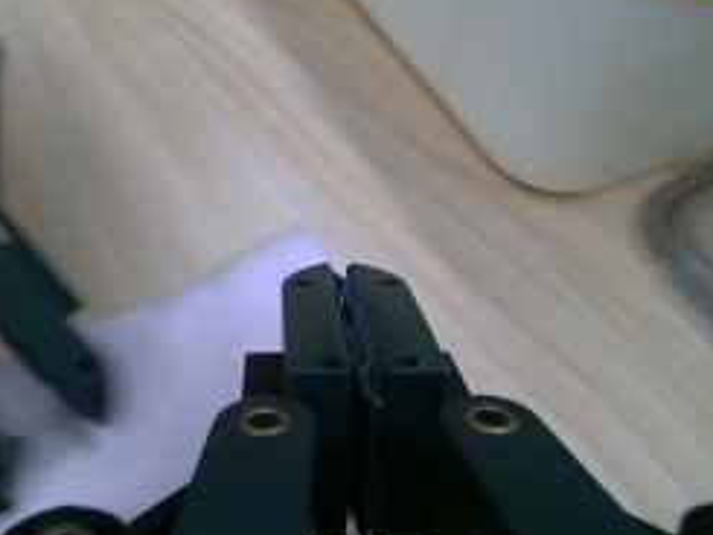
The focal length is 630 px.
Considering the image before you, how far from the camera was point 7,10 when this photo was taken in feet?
0.692

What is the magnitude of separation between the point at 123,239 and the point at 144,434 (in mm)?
56

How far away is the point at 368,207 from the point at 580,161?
6.4cm

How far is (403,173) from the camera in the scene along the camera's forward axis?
0.204 m

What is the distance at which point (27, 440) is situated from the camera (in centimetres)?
12.9

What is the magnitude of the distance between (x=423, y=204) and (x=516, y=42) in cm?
5.2

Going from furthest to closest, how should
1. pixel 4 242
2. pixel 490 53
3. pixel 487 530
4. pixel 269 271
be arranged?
pixel 490 53, pixel 269 271, pixel 4 242, pixel 487 530

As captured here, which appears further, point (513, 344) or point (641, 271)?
point (641, 271)

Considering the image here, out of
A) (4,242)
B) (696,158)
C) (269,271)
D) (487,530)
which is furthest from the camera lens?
(696,158)

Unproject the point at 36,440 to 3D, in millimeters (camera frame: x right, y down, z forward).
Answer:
(-69, 37, 129)

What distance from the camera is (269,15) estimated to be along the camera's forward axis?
23.9 cm

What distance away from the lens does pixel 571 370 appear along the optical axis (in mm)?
174

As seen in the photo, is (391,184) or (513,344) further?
(391,184)

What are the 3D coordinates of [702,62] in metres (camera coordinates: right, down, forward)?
(0.087, -0.052, 0.170)

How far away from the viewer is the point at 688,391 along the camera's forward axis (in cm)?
17.8

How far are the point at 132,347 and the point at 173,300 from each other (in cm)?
1.6

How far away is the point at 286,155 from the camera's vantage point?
0.197 metres

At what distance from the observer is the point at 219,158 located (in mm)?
191

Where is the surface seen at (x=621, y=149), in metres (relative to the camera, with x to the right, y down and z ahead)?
(0.077, -0.035, 0.196)

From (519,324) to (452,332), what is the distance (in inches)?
0.80

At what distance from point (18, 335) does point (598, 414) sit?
0.138 m

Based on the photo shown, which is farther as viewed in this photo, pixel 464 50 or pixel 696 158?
pixel 696 158

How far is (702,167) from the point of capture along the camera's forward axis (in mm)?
230
